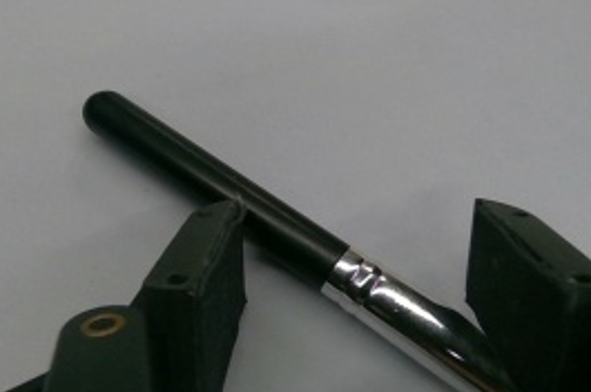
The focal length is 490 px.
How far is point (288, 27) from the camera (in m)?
0.15
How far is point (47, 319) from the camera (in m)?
0.10
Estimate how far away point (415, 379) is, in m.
0.10
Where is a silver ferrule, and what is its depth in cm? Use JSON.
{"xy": [427, 330], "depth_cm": 10.0}
